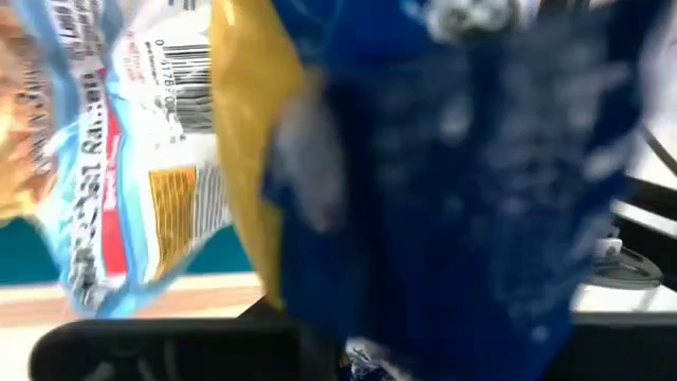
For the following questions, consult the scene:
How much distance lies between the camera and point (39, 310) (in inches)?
7.91

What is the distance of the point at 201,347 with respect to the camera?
3.6cm

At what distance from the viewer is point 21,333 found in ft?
0.664

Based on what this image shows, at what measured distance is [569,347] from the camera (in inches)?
1.41

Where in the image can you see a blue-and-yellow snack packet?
(444, 159)

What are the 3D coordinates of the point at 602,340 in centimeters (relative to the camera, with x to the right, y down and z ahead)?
(2.8, 1.6, 3.5)

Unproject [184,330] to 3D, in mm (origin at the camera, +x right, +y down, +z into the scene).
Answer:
(-16, 15, 35)

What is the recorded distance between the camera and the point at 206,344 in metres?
0.036

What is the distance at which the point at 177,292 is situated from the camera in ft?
0.726

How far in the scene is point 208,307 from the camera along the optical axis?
23.1 cm

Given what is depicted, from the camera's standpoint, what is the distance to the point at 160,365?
0.037 meters
